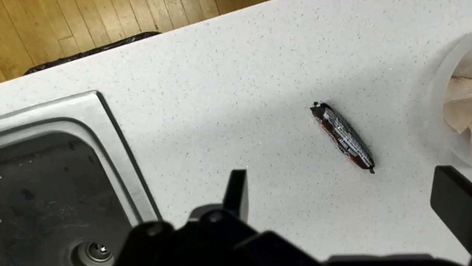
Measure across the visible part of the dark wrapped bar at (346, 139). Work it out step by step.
Actual span ~ 13.5 cm
Edge pixels: (317, 102), (373, 173)
Apparent span = sqrt((373 - 317)**2 + (173 - 102)**2) = 90 px
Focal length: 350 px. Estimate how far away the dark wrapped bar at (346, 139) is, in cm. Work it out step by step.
Depth = focal length * actual span / apparent span = 350 * 13.5 / 90 = 52.5 cm
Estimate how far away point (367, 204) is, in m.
0.556
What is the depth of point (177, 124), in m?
0.490
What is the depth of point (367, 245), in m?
0.581
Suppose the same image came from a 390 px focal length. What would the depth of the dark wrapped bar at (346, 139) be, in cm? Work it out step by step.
Depth = focal length * actual span / apparent span = 390 * 13.5 / 90 = 58.5 cm
